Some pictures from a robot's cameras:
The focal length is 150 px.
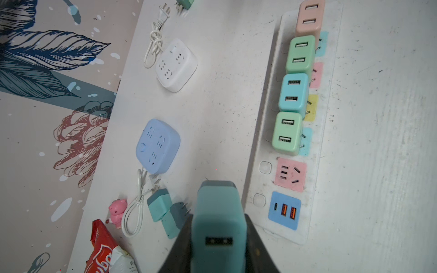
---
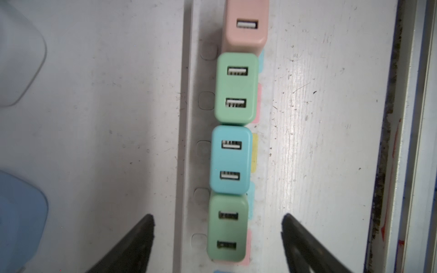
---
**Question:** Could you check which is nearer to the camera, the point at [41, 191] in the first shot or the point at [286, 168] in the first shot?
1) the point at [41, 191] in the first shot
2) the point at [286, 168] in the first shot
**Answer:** 2

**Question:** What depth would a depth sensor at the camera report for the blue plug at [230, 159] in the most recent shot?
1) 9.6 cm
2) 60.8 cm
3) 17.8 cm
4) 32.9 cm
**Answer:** 1

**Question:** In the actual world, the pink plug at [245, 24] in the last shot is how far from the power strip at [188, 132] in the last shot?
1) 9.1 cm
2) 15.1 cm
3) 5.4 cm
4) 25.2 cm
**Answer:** 1

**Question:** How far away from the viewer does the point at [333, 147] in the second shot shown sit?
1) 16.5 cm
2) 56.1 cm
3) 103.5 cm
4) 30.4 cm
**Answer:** 1

